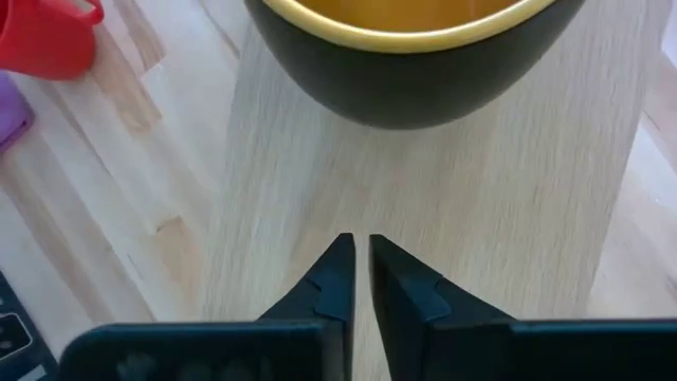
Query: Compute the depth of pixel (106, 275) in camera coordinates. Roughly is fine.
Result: approximately 0.37 metres
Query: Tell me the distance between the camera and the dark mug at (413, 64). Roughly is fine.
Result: approximately 0.07 metres
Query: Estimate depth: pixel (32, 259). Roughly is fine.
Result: approximately 0.38 metres
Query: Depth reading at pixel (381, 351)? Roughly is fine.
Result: approximately 0.18 metres
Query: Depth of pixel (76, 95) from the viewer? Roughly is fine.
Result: approximately 0.36 metres
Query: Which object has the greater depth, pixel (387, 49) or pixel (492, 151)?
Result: pixel (492, 151)
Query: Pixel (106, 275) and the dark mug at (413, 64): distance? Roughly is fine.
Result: approximately 0.42 metres
